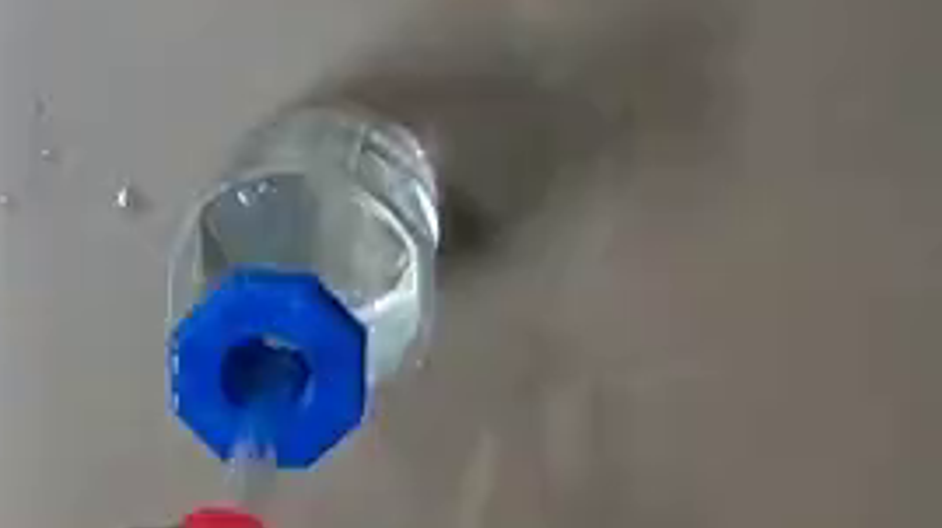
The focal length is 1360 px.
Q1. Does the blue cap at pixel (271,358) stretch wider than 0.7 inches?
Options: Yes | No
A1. Yes

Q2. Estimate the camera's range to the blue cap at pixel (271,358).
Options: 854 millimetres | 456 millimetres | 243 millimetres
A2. 243 millimetres

